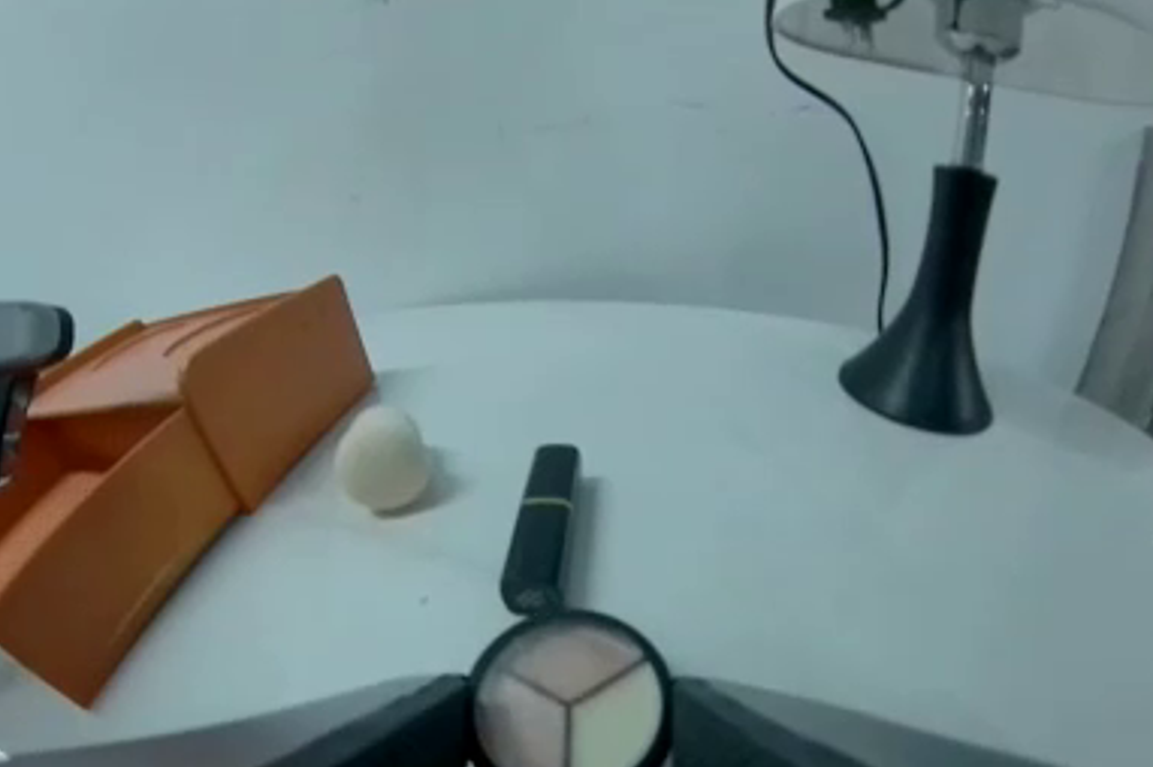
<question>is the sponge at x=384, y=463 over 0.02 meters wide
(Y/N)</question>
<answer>Y</answer>
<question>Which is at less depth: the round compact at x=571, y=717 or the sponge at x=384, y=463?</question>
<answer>round compact</answer>
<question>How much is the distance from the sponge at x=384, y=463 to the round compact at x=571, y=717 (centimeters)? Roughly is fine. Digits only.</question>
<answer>13</answer>
